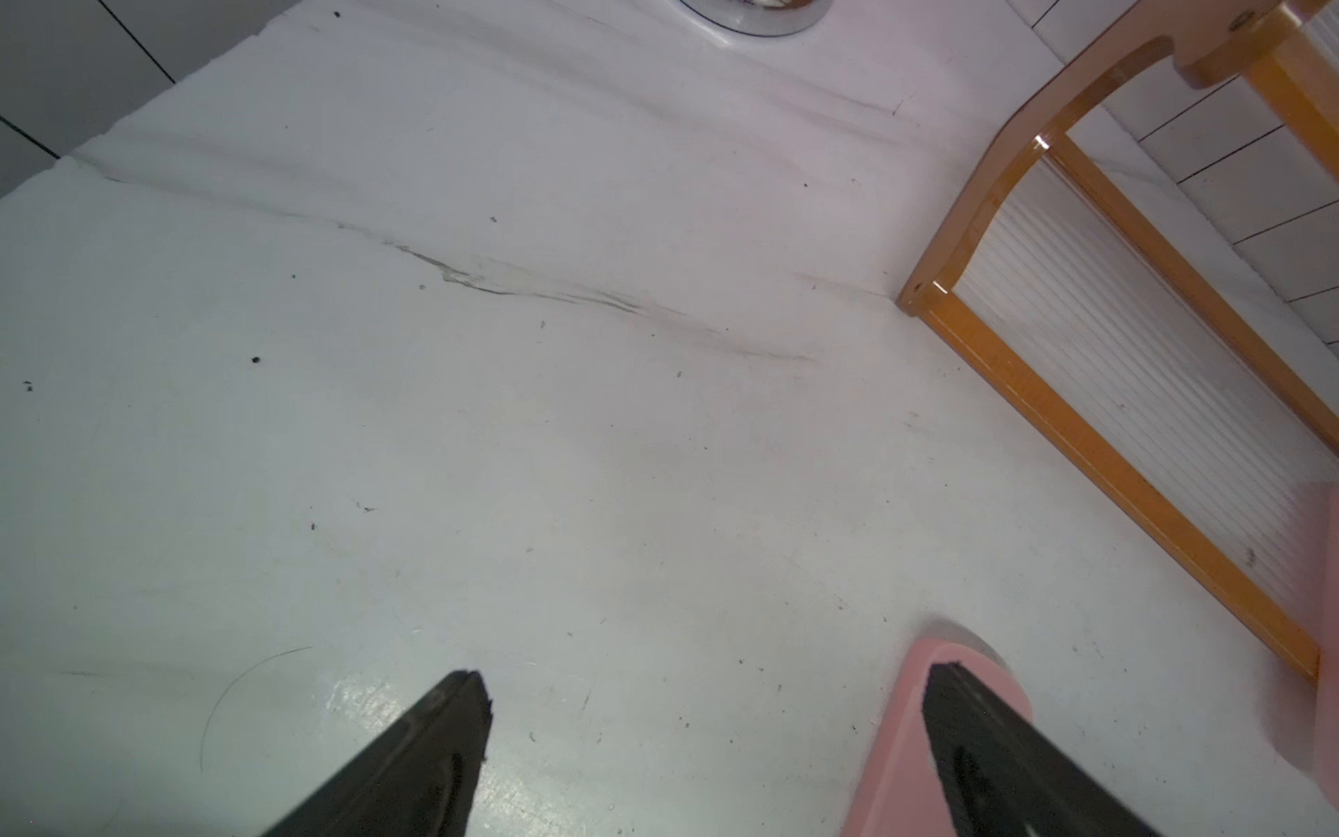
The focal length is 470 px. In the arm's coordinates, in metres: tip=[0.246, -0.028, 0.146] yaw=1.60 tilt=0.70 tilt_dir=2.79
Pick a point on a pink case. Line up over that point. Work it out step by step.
Pink case: at (899, 803)
Where the gripper would land: (604, 585)
Offset right in the image: about 0.154 m
Offset up in the image: about -0.109 m
Image right, in the arm's axes = (cos(yaw), sin(yaw)) = (cos(1.60), sin(1.60)) = (-0.029, 1.000)
Image up, in the arm's axes = (-sin(yaw), cos(yaw)) = (-1.000, -0.029)
Move = offset right * image right + offset up * image up = 0.154 * (-0.029, 1.000) + (-0.109) * (-1.000, -0.029) = (0.105, 0.157) m
Target = tip + move = (0.246, -0.028) + (0.105, 0.157) = (0.351, 0.129) m
Distance to move = sqrt(0.105^2 + 0.157^2) = 0.189 m
Lined up before the move (within 0.02 m)? 0.189 >= 0.02, so no
